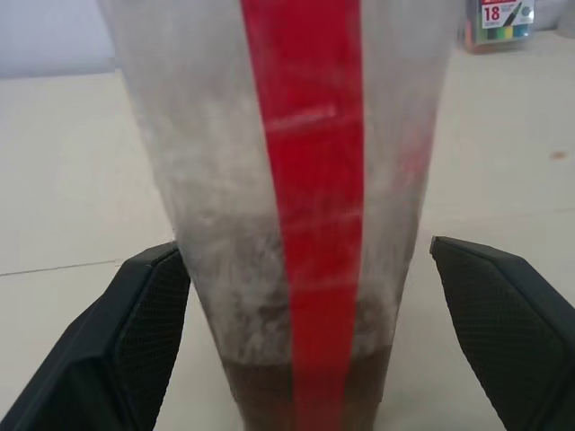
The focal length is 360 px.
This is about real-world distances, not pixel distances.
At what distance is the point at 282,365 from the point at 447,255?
0.172 feet

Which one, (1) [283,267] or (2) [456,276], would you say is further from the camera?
(2) [456,276]

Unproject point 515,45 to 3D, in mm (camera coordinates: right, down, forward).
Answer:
(300, -228, 469)

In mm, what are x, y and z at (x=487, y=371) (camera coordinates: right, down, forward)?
(42, 33, 75)

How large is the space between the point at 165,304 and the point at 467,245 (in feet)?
0.238

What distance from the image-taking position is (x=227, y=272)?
0.065 meters

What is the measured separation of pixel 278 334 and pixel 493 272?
0.151ft

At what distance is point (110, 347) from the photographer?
5.7cm

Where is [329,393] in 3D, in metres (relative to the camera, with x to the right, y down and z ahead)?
(0.008, 0.038, 0.076)

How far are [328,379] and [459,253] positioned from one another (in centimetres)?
4.4

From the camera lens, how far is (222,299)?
0.220 ft

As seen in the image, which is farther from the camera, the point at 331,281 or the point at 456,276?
the point at 456,276

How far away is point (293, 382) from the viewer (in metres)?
0.072

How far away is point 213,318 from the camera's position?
0.070m

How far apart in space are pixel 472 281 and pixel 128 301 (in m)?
0.073

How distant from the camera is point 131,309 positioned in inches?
2.49

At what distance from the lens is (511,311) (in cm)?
6.7

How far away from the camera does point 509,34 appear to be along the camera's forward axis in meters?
0.433

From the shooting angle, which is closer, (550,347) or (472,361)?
(550,347)

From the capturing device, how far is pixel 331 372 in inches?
2.80
